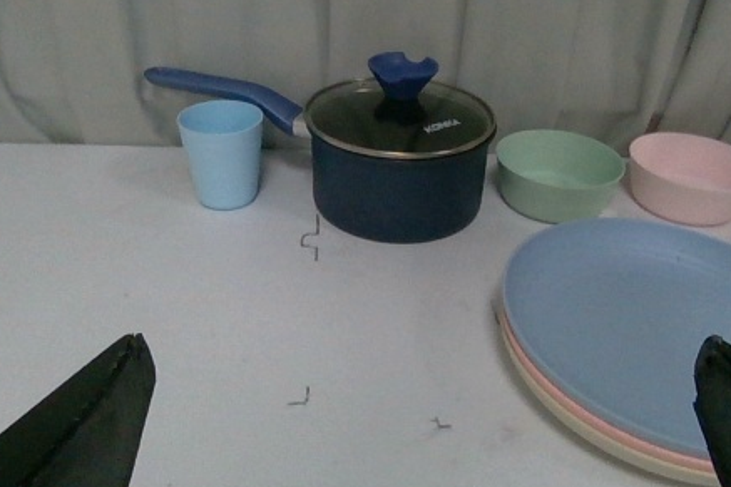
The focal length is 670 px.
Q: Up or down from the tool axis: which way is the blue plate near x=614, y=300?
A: Down.
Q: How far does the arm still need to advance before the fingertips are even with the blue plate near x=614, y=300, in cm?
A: 31.2 centimeters.
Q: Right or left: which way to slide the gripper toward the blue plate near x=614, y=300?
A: Right.
